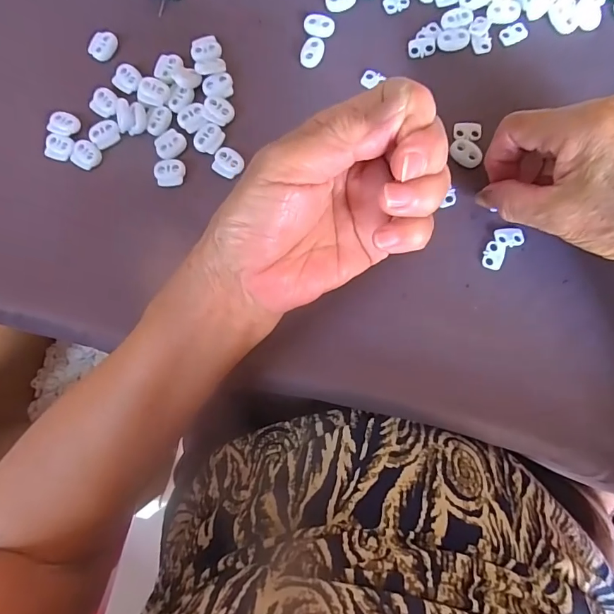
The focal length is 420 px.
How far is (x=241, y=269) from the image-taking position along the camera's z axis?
19.6 centimetres

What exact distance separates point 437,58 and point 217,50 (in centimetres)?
16.1

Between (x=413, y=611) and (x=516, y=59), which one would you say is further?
(x=516, y=59)

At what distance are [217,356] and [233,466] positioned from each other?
0.120 m

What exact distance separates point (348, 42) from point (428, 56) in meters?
0.059

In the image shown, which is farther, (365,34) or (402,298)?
(365,34)

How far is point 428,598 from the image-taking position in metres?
0.196

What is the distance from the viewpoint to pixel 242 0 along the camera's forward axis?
0.317m

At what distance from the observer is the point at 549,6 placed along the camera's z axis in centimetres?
29.5

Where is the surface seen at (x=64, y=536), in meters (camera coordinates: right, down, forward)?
(-0.133, 0.126, 0.230)

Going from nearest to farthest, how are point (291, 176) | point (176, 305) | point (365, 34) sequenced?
point (291, 176)
point (176, 305)
point (365, 34)

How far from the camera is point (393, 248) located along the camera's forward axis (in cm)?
18.5

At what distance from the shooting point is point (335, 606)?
181mm

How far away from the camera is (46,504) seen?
0.728 feet

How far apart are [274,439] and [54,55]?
483 millimetres

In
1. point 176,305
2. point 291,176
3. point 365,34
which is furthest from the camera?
point 365,34

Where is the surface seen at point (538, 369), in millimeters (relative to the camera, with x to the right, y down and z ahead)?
(149, 40, 270)

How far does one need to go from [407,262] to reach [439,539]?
0.166 m

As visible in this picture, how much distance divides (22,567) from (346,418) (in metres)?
0.202

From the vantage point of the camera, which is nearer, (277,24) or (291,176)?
(291,176)

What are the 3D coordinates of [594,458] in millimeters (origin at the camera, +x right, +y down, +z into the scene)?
(181, 95, 264)

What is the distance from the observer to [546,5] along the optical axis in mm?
295

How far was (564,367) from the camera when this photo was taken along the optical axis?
26.8cm
